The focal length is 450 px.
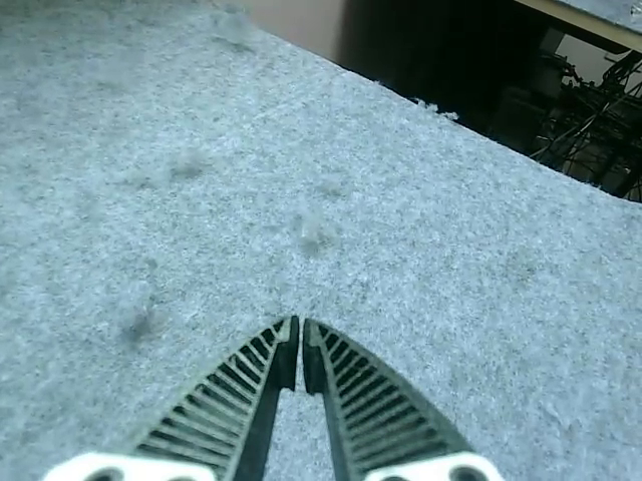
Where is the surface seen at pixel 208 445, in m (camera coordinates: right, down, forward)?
(-0.022, 0.037, 0.082)

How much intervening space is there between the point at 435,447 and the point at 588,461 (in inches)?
6.47

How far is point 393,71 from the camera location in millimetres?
1212

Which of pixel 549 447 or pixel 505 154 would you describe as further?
pixel 505 154

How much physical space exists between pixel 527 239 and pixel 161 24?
34.8 cm

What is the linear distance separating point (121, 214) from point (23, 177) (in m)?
0.059

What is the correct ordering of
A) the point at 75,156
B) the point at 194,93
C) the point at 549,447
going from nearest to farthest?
the point at 549,447, the point at 75,156, the point at 194,93

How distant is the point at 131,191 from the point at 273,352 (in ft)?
0.591

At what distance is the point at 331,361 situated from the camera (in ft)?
0.362

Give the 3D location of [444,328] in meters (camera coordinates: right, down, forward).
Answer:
(0.058, 0.045, 0.234)

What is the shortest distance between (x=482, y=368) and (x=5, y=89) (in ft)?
1.098

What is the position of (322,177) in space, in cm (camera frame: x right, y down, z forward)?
(-0.6, -4.2, 29.7)

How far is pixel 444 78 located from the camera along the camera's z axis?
1.351 meters

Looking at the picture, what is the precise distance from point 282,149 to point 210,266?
0.113 metres

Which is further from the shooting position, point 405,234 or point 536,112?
point 536,112

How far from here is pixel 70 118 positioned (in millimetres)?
286

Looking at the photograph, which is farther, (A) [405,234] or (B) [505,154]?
(B) [505,154]

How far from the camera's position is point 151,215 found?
245 millimetres

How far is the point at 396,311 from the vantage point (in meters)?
0.235

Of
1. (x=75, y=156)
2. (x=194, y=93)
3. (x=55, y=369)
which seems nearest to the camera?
(x=55, y=369)

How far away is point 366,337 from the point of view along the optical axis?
0.725 feet

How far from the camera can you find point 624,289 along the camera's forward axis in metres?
0.282

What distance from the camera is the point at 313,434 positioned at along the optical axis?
0.184 m
